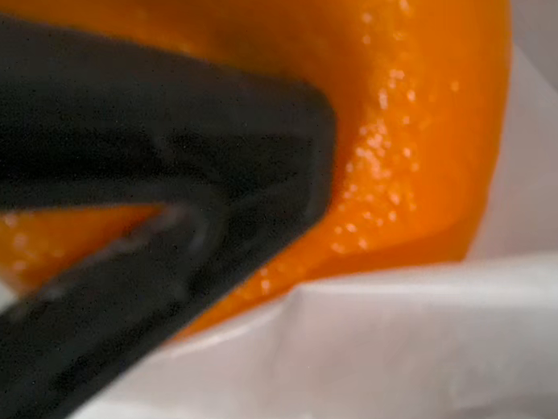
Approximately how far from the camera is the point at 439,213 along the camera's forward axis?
0.081 metres

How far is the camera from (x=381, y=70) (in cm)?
7.4

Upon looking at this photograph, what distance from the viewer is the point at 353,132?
78 mm

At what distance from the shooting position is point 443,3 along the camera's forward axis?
0.233 feet

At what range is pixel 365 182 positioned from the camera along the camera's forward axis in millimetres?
80

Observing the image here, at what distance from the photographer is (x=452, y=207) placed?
0.266 feet

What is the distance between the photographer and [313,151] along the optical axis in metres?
0.069

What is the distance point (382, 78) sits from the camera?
7.4 centimetres
